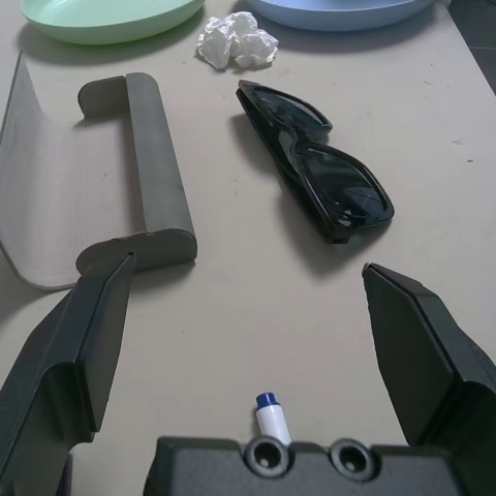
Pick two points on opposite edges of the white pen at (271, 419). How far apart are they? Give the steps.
True span ≈ 1.1 cm
Opposite edges: (257, 424), (284, 416)
Span in the image = √((284 − 257)² + (424 − 416)²) = 28 px
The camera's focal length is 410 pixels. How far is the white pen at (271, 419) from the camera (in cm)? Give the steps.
Distance from the camera = focal length × true span ÷ span in the image = 410 × 1.1 ÷ 28 = 16.1 cm
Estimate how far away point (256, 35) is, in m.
0.323
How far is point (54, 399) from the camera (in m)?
0.079
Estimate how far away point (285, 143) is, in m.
0.241
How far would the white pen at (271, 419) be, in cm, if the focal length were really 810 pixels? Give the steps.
Distance from the camera = focal length × true span ÷ span in the image = 810 × 1.1 ÷ 28 = 31.8 cm
